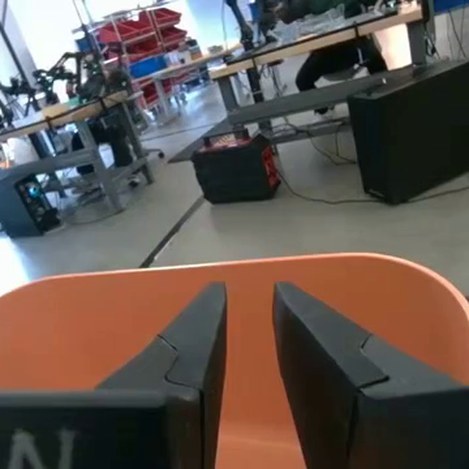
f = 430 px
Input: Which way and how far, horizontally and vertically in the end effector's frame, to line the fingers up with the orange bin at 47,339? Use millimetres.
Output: Left 128 millimetres and down 114 millimetres
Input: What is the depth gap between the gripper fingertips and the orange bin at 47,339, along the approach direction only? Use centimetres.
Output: 15 centimetres
